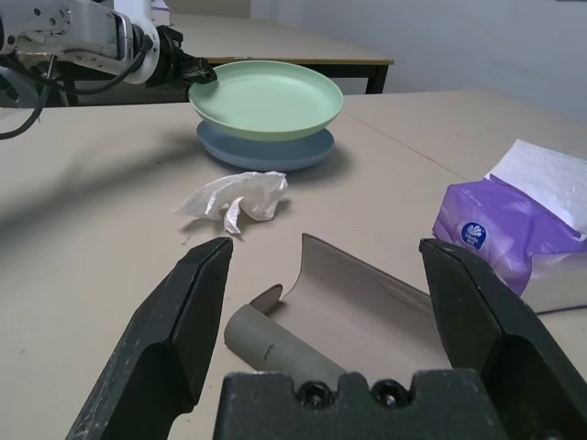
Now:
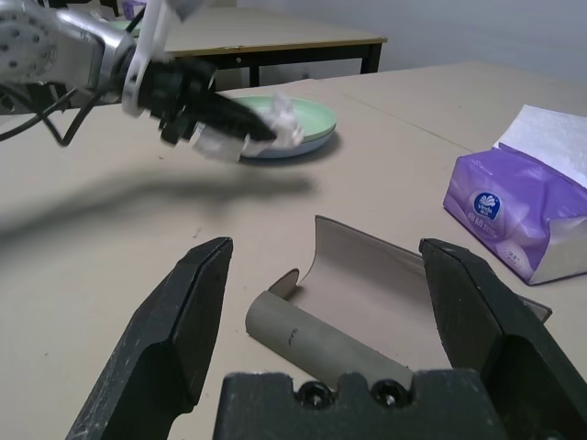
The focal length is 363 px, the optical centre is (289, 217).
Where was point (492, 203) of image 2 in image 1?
[479, 234]
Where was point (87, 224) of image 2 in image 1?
[78, 223]
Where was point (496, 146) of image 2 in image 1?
[487, 177]
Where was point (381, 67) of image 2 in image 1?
[386, 89]
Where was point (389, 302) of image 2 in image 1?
[369, 324]
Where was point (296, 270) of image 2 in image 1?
[280, 286]
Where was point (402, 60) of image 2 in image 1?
[407, 82]
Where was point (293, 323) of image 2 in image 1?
[271, 338]
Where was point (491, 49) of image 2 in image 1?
[494, 79]
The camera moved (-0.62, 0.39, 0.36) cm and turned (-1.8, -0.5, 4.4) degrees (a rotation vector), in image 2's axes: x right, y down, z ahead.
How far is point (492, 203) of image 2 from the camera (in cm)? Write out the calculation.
In image 1: (479, 234)
Lens distortion: small
Without the rotation = (479, 234) rotated by (1.8, 0.5, -4.4) degrees = (483, 208)
Parallax in x = 483 − 492 = -9 px, too small to triangulate
Estimated depth ≈ 30.4 cm
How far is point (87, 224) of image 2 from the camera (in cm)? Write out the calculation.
In image 1: (78, 223)
Lens distortion: small
Without the rotation = (78, 223) rotated by (1.8, 0.5, -4.4) degrees = (83, 228)
Parallax in x = 83 − 87 = -4 px, too small to triangulate
Estimated depth ≈ 32.0 cm
